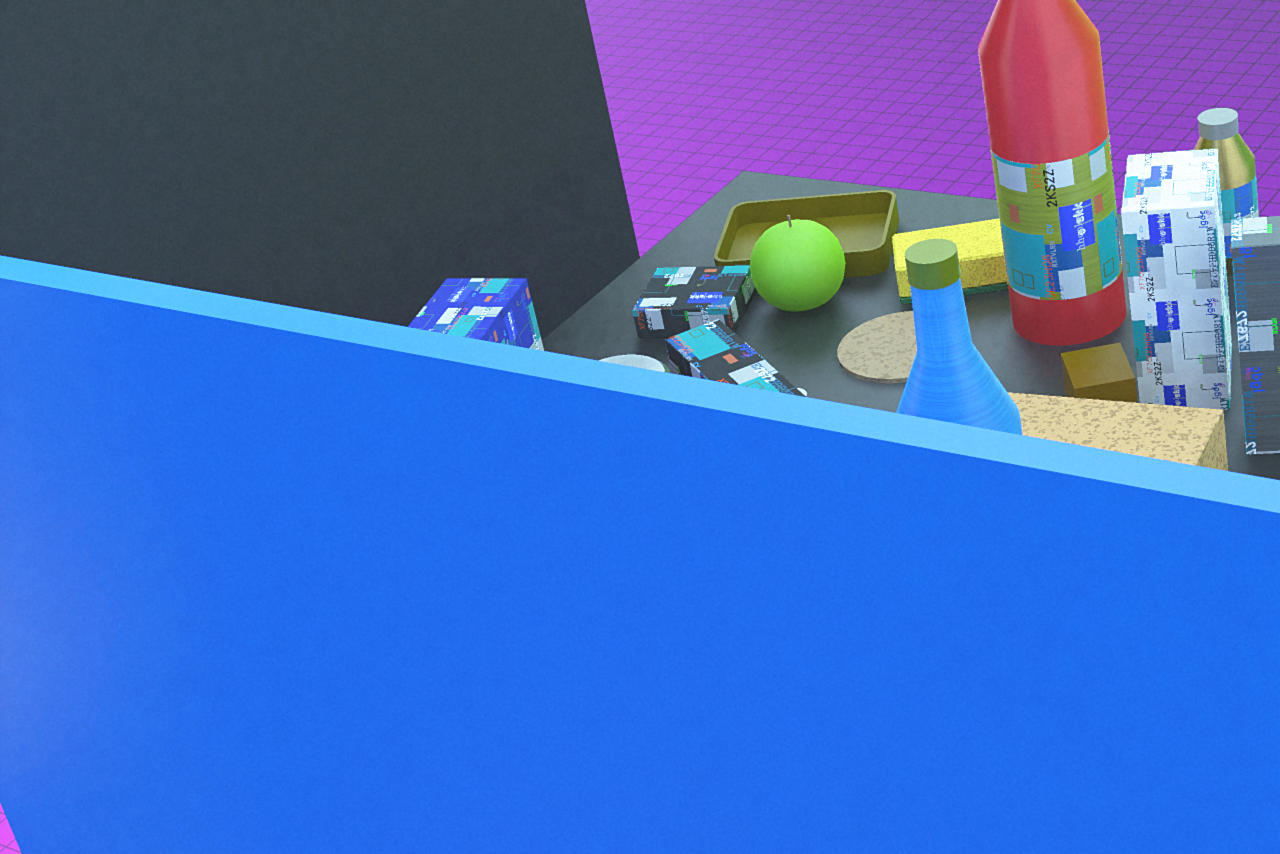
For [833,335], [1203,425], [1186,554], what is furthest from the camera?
[833,335]

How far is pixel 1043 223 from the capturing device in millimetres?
1780

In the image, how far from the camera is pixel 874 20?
4691 millimetres

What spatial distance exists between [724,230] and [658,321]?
0.14m

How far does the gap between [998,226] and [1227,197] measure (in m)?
0.19

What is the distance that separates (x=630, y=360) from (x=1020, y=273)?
0.31m

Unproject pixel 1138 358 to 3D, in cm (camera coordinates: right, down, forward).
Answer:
(35.5, -4.9, 170.3)

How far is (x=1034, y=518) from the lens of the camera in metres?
0.94

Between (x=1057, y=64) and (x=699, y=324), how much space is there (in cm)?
38.5

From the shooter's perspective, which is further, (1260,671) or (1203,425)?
(1203,425)

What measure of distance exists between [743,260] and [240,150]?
42.5 centimetres

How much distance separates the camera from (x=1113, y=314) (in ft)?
6.00

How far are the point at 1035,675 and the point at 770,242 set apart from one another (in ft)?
3.20

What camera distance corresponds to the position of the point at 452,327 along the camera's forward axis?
5.467ft

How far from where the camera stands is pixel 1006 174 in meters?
1.78

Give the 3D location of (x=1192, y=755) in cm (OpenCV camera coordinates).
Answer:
(22.2, 13.2, 96.0)

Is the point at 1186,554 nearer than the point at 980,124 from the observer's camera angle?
Yes

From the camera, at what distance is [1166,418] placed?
1565mm

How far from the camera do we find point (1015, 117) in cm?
174.2

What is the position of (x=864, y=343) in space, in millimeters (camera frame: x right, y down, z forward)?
(177, -66, 1884)

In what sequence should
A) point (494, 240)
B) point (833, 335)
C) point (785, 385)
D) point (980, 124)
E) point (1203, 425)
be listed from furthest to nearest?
1. point (980, 124)
2. point (494, 240)
3. point (833, 335)
4. point (785, 385)
5. point (1203, 425)

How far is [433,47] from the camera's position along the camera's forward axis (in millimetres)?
2065

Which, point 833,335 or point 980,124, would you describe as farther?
point 980,124
